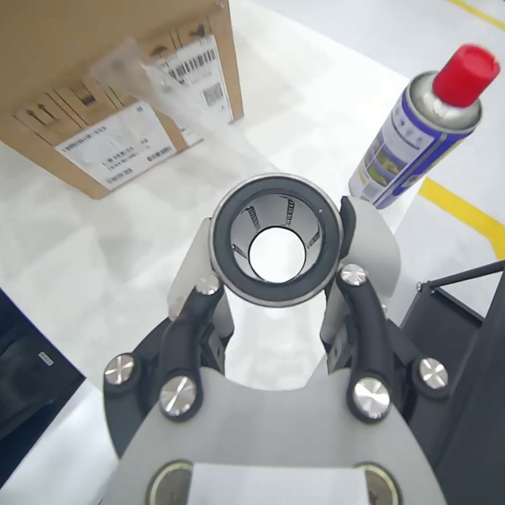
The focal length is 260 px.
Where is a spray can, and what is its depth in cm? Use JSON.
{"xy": [437, 110], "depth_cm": 18.1}
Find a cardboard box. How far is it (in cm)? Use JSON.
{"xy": [27, 46], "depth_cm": 14.1}
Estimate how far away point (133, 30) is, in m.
0.19
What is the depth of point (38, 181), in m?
0.33
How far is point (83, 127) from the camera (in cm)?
23.7
